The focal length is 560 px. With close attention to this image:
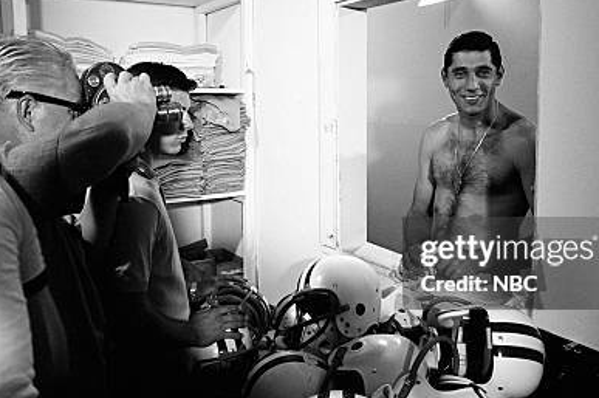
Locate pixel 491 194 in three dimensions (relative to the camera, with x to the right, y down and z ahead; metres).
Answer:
(0.68, -0.02, 1.96)

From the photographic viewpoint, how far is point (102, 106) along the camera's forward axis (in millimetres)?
1104

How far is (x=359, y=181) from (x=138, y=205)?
0.84m

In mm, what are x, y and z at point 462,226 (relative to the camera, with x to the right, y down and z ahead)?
(584, 98, 2001)

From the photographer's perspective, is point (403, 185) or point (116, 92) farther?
point (403, 185)

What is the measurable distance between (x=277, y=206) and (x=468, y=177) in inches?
31.2

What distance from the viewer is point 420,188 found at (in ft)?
7.13

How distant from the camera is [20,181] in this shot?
3.06 ft

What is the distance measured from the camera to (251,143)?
2463 mm

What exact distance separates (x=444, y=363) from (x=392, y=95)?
6.37 feet

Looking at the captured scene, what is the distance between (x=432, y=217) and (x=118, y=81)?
1.28 metres

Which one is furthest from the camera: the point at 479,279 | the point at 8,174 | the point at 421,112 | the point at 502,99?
the point at 421,112

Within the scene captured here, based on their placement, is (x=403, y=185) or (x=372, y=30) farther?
(x=372, y=30)

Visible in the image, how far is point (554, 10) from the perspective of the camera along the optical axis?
995mm

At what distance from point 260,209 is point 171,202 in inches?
15.7

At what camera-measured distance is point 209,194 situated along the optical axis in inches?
94.9

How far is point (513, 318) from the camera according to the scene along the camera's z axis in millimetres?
1287

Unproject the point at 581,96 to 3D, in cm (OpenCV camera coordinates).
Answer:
(51, -18, 98)

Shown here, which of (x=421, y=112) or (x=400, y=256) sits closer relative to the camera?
(x=400, y=256)

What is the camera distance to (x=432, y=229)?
210 centimetres

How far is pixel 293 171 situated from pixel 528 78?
1.21m

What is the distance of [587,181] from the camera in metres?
0.99

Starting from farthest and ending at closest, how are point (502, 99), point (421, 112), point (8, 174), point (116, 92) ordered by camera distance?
1. point (421, 112)
2. point (502, 99)
3. point (116, 92)
4. point (8, 174)
